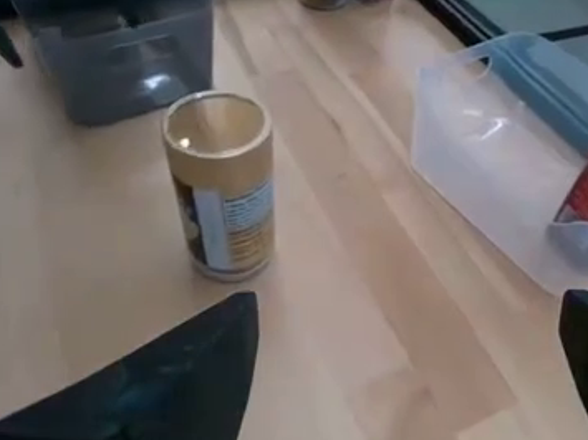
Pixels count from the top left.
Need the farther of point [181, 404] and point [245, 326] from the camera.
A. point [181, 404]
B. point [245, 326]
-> B
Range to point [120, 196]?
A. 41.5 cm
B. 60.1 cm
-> A
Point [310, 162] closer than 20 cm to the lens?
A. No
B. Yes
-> A
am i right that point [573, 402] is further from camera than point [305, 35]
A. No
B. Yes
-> A
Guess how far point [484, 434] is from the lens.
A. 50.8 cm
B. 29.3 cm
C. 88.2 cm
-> B
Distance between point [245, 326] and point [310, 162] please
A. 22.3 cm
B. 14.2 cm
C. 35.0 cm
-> C
